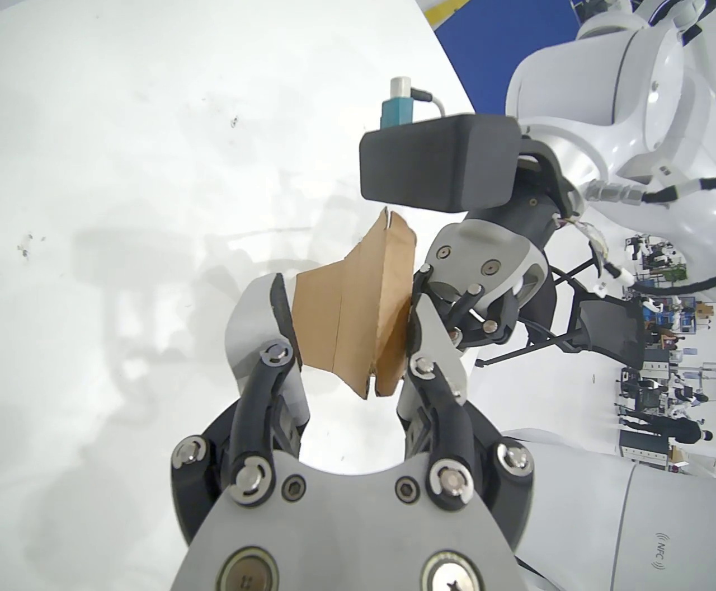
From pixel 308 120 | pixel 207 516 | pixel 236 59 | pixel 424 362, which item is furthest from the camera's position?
pixel 308 120

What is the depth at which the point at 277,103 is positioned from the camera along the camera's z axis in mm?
251

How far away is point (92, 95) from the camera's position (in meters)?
0.165

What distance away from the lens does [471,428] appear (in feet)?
0.235

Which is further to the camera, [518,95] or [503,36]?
[503,36]

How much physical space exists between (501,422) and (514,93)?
2.301m

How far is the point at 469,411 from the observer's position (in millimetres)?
82

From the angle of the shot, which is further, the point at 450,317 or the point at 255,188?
the point at 255,188

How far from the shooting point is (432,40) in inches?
16.60

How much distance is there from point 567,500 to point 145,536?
0.467m

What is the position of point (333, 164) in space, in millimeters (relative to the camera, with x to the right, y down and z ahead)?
(-17, -150, 288)

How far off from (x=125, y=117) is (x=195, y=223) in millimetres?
86

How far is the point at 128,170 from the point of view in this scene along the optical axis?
0.587 feet

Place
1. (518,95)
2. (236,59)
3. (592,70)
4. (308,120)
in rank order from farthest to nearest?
1. (308,120)
2. (236,59)
3. (518,95)
4. (592,70)

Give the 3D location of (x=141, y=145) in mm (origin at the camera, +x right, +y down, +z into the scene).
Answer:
(-150, -114, 184)

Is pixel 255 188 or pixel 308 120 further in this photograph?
pixel 308 120

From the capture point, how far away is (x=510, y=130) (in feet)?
0.296

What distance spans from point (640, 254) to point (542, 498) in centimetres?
772.6

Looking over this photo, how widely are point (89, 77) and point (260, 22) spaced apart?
16.9cm

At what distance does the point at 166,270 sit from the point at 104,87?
0.136 meters

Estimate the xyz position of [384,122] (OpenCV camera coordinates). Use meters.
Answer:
(0.017, -0.085, 0.124)

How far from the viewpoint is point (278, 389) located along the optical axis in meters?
0.081

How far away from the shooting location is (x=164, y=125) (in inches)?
7.62
